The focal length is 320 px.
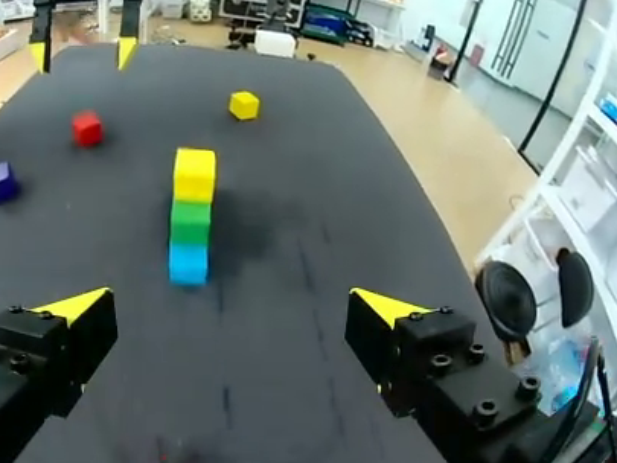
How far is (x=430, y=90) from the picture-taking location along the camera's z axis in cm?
328.6

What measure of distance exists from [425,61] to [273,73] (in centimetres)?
448.2

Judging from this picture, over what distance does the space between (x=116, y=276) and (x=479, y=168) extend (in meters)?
2.66

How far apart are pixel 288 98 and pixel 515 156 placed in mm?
3252

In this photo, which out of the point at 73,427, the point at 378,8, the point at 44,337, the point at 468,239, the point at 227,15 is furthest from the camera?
the point at 378,8

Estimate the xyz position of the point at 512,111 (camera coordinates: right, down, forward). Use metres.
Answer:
(2.476, -1.234, 3.039)

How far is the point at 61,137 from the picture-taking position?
319mm

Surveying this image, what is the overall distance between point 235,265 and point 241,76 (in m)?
0.42

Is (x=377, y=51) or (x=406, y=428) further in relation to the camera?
(x=377, y=51)

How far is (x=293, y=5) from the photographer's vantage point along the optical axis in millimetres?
3090

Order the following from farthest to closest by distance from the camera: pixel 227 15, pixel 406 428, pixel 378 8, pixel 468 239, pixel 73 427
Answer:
pixel 378 8 > pixel 227 15 > pixel 468 239 > pixel 406 428 > pixel 73 427

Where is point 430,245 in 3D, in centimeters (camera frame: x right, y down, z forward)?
(15.4, 2.2, 38.6)

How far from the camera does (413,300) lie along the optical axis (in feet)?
1.06

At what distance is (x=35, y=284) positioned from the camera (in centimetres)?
20.3

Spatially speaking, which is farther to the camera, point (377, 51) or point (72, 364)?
point (377, 51)

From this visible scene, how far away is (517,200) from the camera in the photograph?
220.1 centimetres

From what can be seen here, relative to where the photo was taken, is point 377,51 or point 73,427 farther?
point 377,51

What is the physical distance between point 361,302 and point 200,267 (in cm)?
17.9

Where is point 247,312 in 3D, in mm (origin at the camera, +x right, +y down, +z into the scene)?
(-49, 70, 264)

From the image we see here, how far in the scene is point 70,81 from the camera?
40.7cm

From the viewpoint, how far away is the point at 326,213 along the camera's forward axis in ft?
1.22

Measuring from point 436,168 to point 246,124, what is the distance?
195.5 cm

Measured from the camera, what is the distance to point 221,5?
286.7cm
